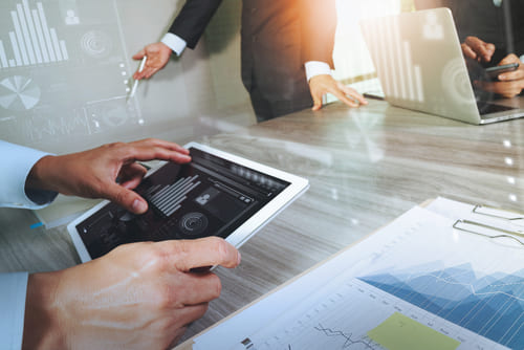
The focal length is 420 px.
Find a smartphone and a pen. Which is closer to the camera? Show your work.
Smartphone: at (500, 69), depth ≈ 115.7 cm
Pen: at (136, 82), depth ≈ 139.7 cm
Depths: 115.7 < 139.7
Closer to the camera: smartphone
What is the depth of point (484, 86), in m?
1.174
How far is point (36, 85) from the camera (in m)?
1.171
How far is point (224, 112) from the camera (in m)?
1.659
